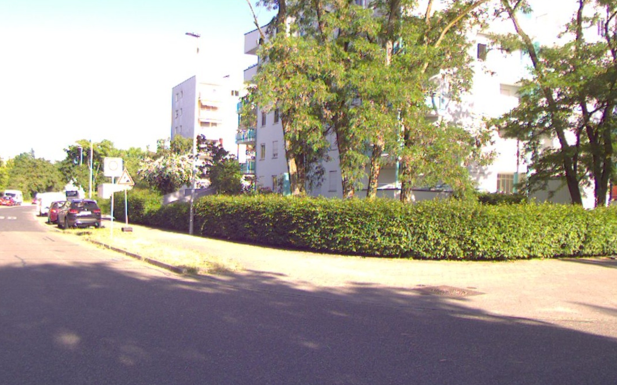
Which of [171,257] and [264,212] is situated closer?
[171,257]

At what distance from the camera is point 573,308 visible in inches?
393

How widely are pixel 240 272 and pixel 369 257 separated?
442 cm

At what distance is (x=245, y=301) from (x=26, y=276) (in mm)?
4714

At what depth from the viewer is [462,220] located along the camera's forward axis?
16.1 m

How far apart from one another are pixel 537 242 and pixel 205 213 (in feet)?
40.9

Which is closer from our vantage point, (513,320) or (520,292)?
(513,320)

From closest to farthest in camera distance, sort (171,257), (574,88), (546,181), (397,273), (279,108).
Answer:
(397,273) → (171,257) → (279,108) → (574,88) → (546,181)

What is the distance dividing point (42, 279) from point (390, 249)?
987 cm

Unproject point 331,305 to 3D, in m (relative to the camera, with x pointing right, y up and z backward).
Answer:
(0.32, -1.69, -8.98)

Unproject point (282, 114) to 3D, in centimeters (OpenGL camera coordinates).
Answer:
(-111, 304, -2326)

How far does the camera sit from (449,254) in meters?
16.5

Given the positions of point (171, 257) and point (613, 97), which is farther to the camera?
point (613, 97)

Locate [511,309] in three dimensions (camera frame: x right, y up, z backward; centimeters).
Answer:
(321, -181, -974)

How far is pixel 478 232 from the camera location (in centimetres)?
1615

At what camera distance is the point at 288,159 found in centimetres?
2333

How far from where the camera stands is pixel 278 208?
729 inches

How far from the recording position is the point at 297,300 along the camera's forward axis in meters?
9.32

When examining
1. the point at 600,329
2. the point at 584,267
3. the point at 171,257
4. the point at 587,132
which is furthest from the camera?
the point at 587,132

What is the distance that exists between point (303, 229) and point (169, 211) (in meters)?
12.3

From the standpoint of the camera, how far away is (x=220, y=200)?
73.1 ft

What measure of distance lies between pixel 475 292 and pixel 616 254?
9710 millimetres

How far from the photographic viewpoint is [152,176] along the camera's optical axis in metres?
49.7
